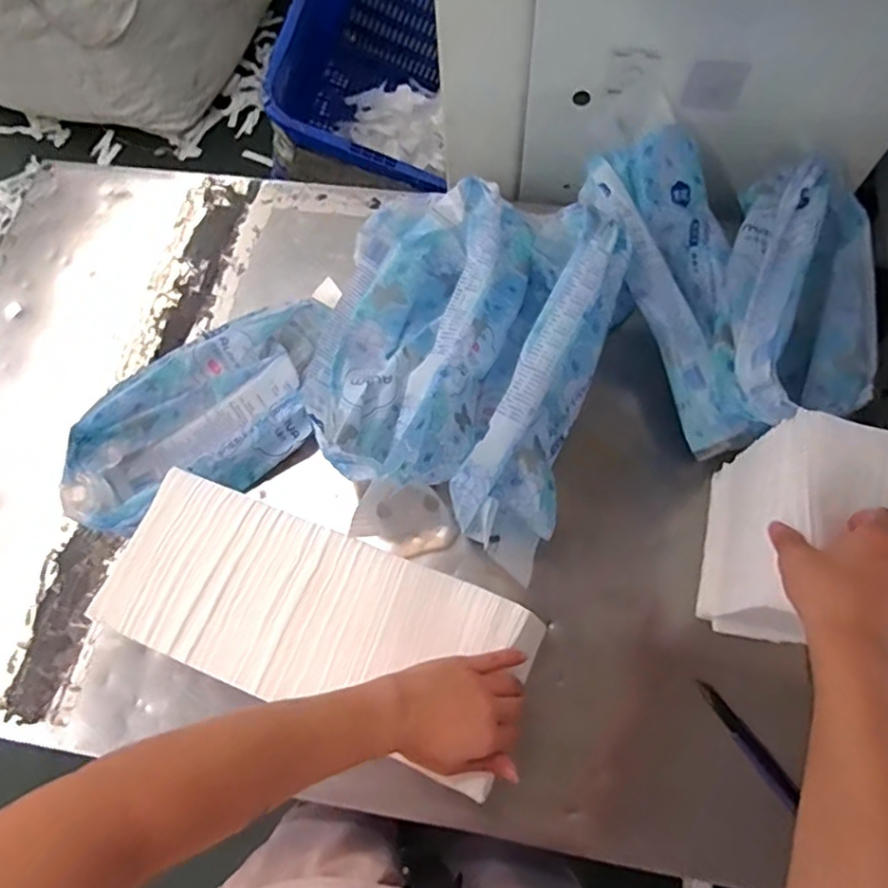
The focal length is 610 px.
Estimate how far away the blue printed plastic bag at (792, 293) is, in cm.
59.3
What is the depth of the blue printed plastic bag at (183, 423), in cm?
68.0
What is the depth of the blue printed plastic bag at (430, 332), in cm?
63.7
